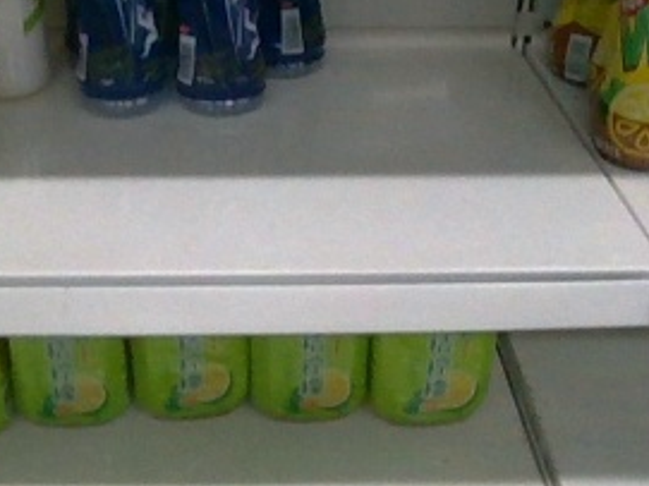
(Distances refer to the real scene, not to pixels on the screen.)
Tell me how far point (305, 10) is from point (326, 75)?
0.057 m

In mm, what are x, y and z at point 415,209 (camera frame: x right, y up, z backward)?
(56, 22, -605)

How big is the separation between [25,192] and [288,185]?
16.9 cm

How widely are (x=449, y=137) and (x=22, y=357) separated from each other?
1.195 ft

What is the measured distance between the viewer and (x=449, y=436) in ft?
2.641

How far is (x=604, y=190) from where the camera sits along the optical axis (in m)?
0.634

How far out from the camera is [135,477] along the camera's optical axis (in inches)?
29.51

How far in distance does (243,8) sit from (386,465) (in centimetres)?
37.3

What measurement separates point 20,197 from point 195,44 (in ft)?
0.570

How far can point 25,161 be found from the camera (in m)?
0.635

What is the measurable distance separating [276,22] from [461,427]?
0.364 meters

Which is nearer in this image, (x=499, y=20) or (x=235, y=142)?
(x=235, y=142)

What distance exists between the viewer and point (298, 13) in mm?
736

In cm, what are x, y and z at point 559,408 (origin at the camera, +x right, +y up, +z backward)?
(19.6, -13.8, -83.2)

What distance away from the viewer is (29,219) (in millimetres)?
574

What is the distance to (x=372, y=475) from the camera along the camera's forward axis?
2.514ft

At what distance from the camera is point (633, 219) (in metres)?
0.603

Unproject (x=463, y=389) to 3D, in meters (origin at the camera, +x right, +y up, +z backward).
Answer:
(0.110, -0.116, -0.788)

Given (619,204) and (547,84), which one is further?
(547,84)

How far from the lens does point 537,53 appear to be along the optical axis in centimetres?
81.6

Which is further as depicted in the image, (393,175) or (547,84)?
(547,84)
